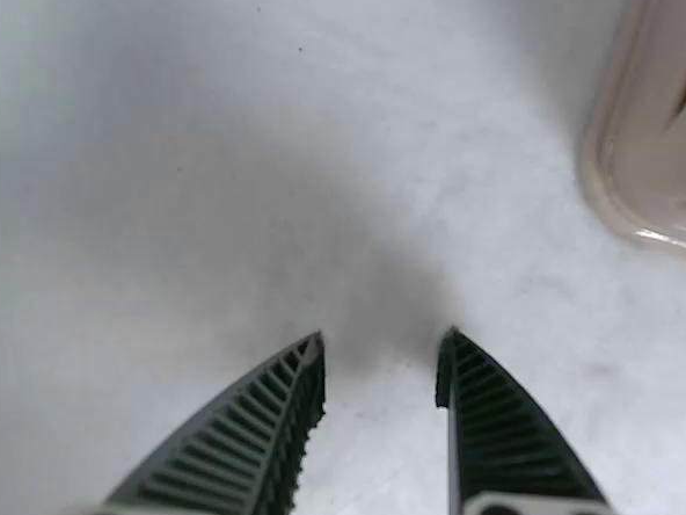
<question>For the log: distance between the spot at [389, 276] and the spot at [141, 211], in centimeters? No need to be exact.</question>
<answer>6</answer>
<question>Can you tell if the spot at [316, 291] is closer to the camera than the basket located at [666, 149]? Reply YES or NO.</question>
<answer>NO</answer>
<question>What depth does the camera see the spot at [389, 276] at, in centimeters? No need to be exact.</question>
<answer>13</answer>
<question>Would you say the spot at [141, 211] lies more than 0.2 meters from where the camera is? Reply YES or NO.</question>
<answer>NO</answer>
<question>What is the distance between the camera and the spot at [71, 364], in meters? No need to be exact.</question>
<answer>0.14</answer>
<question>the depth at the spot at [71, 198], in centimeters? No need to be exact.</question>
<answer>13</answer>
